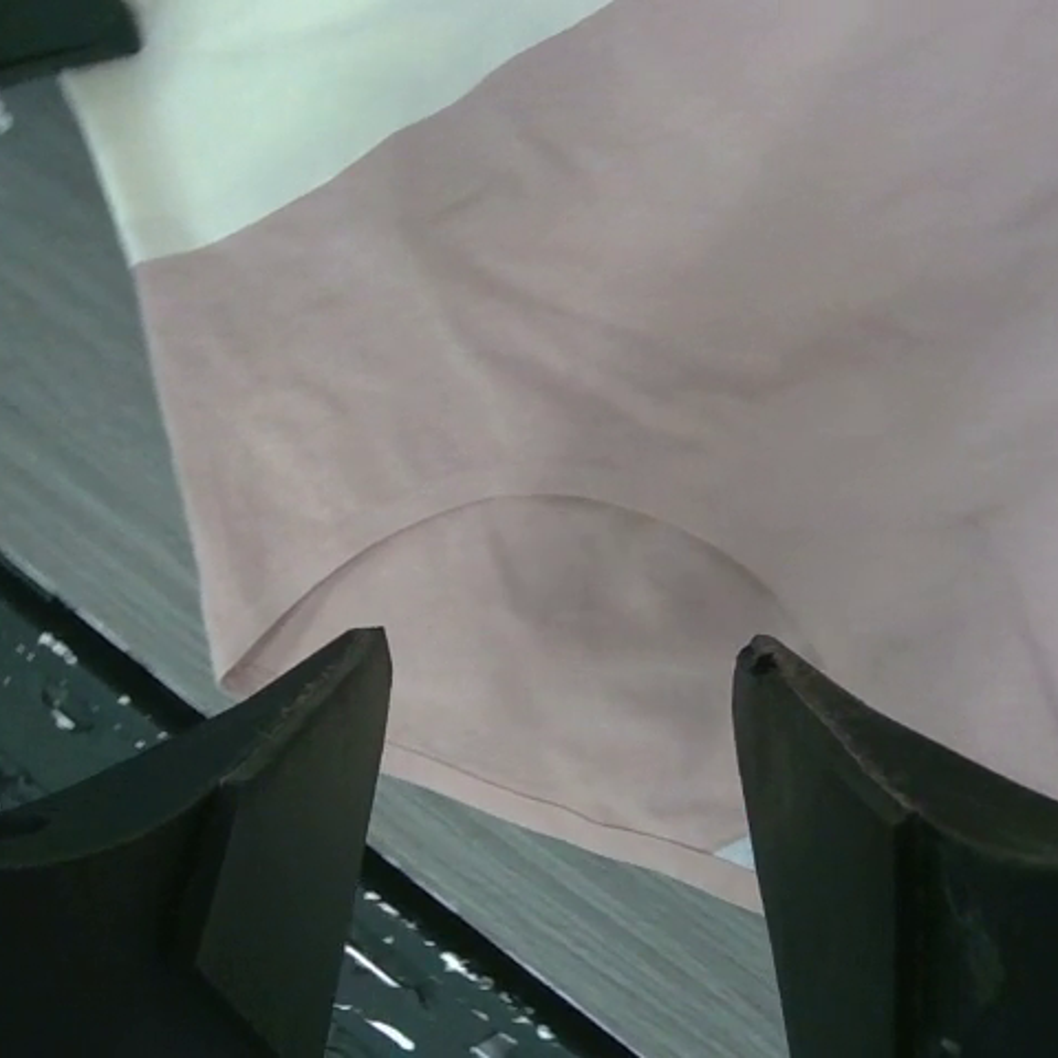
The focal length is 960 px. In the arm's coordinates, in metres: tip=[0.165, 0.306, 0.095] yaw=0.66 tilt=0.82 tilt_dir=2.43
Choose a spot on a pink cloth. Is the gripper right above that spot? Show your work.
Pink cloth: pixel (924, 336)
Where the gripper would land: (629, 589)
Offset right in the picture ≈ 0.065 m
Offset up in the picture ≈ 0.058 m
Picture right, in the arm's axes = (cos(yaw), sin(yaw)) = (cos(0.66), sin(0.66)) = (0.790, 0.613)
Picture up, in the arm's axes = (-sin(yaw), cos(yaw)) = (-0.613, 0.790)
Move = offset right × picture right + offset up × picture up = 0.065 × (0.790, 0.613) + 0.058 × (-0.613, 0.790) = (0.016, 0.086) m
Target = tip + move = (0.165, 0.306) + (0.016, 0.086) = (0.181, 0.392) m
Distance to move = √(0.016² + 0.086²) = 0.087 m
Lined up (within 0.02 m)? 0.087 ≥ 0.02, so no
